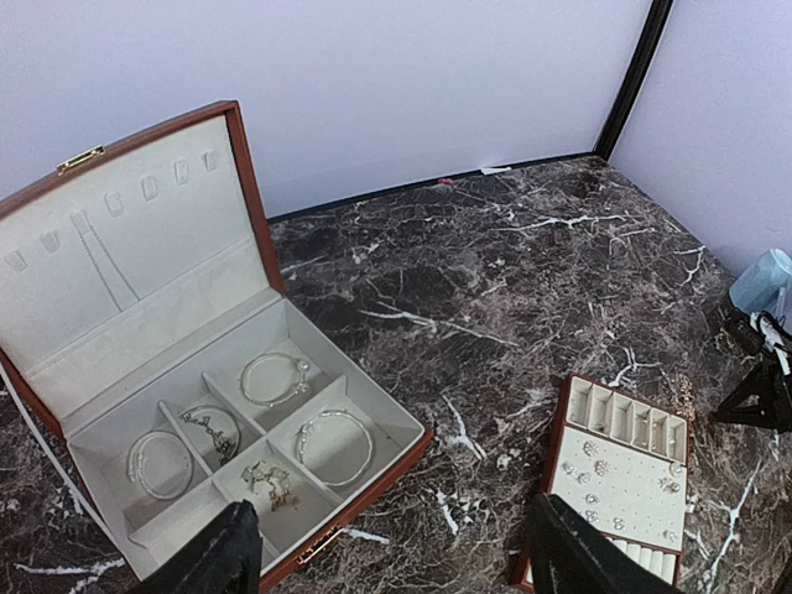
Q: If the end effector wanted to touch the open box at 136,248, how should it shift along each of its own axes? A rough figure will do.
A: 18 cm to the left; 1 cm up; 19 cm forward.
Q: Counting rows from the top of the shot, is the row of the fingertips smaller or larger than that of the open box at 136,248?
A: Larger.
